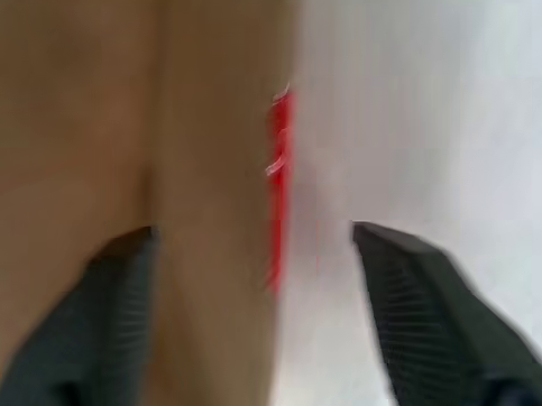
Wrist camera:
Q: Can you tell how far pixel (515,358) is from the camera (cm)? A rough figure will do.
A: Approximately 6 centimeters.
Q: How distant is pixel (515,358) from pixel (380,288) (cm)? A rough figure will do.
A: Approximately 3 centimeters.
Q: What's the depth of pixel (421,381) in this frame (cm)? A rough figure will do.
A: Approximately 7 centimeters.
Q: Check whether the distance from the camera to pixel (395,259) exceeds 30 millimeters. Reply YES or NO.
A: YES.
